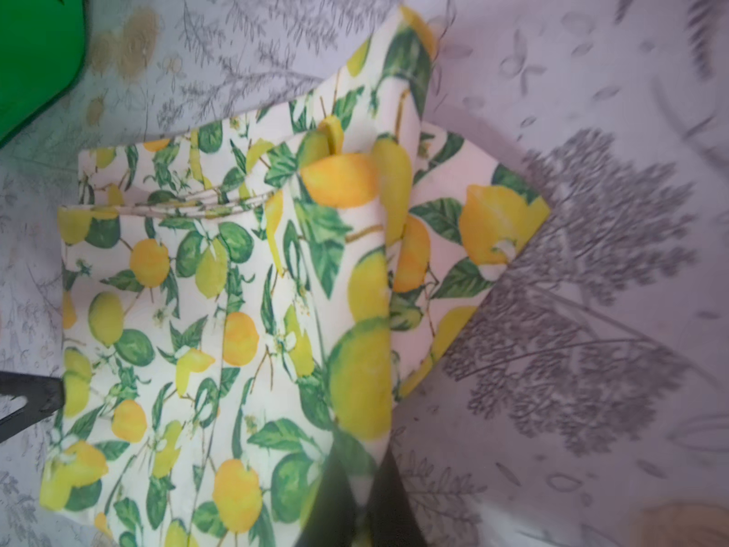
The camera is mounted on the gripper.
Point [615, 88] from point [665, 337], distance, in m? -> about 0.069 meters
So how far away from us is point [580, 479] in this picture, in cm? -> about 9.3 centimeters
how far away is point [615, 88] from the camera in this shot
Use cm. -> about 9.2 centimeters
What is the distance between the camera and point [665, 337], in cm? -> about 8.6 centimeters
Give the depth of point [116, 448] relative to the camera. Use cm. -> about 15.6 centimeters
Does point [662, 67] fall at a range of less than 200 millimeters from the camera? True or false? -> true
